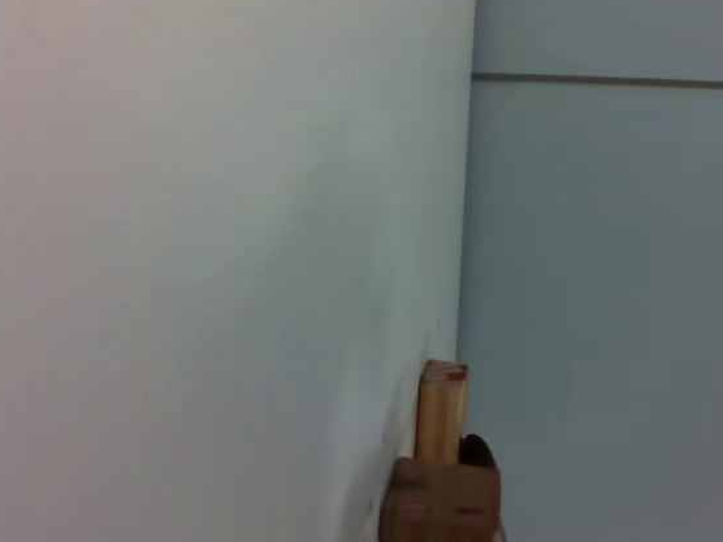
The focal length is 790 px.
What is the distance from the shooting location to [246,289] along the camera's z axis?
0.099 meters

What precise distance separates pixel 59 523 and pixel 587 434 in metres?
0.474

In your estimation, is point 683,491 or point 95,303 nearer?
point 95,303

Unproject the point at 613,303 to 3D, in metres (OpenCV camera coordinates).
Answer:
(0.144, 0.019, 0.455)

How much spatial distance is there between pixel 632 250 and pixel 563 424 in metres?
0.125

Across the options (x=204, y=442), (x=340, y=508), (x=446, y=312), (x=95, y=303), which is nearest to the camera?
(x=95, y=303)

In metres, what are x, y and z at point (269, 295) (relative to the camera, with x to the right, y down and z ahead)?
(-0.013, 0.003, 0.109)

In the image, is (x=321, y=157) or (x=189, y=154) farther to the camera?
(x=321, y=157)

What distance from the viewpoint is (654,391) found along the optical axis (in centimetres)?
47.3

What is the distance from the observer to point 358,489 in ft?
0.616

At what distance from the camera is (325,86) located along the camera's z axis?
12.9 cm

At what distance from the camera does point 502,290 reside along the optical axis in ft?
1.540

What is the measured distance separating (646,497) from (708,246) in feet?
0.577

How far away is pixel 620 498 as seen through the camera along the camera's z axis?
514mm

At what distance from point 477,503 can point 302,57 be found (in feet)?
0.486

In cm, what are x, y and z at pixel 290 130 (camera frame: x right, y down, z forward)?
(-1.0, -2.0, 11.2)

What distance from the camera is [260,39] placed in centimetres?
9.7

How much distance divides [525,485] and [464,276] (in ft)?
0.519

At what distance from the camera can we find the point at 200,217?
83 mm

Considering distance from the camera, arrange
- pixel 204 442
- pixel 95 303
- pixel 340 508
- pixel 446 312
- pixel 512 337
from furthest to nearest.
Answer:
pixel 512 337 → pixel 446 312 → pixel 340 508 → pixel 204 442 → pixel 95 303

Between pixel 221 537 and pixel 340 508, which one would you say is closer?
pixel 221 537

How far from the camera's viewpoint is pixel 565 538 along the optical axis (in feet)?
1.777

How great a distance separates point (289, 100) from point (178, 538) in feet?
0.193
